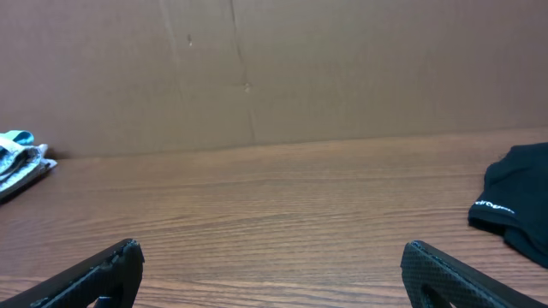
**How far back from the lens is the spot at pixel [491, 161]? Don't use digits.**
Forty-six centimetres

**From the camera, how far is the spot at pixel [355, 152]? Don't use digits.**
Fifty-six centimetres

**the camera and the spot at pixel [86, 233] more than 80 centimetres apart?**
No

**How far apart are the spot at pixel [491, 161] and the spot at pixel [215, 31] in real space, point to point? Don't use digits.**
Fifty-six centimetres

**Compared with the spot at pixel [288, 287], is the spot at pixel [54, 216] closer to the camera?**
No

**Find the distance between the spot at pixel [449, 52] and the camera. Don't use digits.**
Fifty-two centimetres

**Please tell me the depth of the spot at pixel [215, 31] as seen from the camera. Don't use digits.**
Fifty-six centimetres

